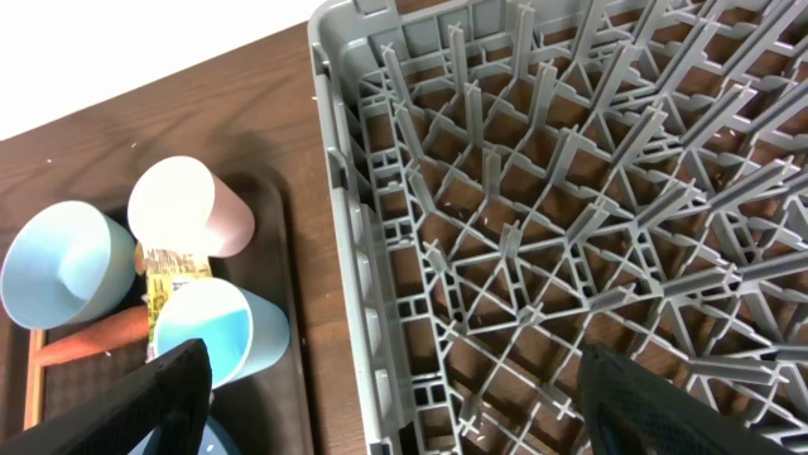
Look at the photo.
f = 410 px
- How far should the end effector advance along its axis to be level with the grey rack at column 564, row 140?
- The grey rack at column 564, row 140 is 20.1 centimeters ahead.
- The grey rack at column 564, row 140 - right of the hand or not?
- yes
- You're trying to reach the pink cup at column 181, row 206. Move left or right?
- From what I can see, left.
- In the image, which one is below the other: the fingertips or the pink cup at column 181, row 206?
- In the image, the fingertips are below the pink cup at column 181, row 206.
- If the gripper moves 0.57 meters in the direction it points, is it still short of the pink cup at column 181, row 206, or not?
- no
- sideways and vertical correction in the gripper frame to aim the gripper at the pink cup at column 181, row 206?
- It's 19.3 centimeters to the left and 6.2 centimeters down.
